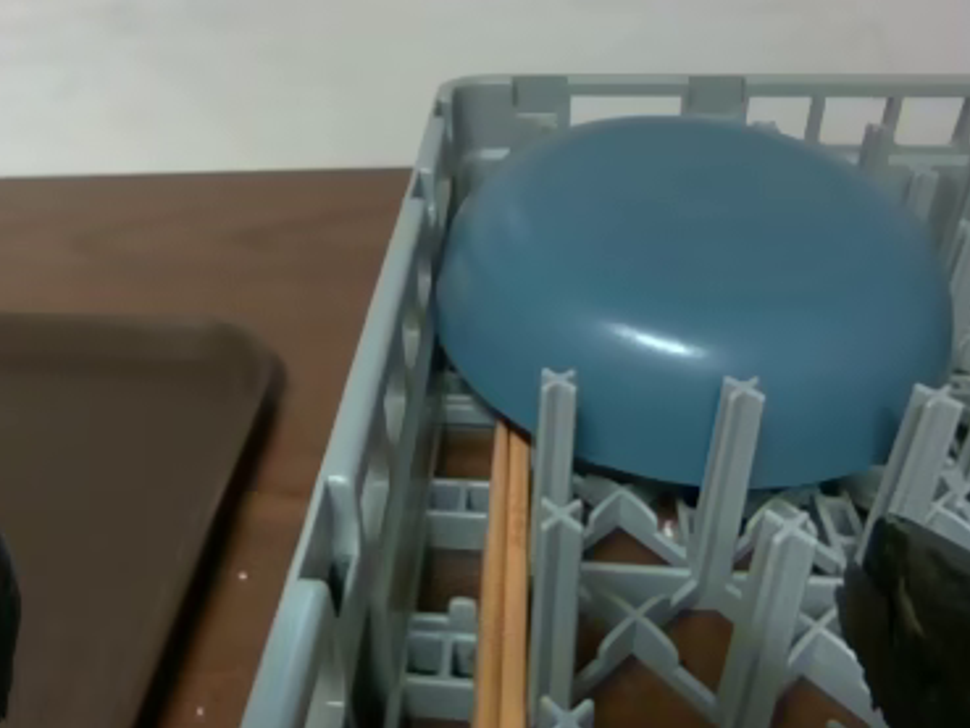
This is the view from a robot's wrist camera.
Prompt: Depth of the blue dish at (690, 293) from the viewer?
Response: 10.9 inches

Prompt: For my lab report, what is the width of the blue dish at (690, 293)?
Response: 7.1 inches

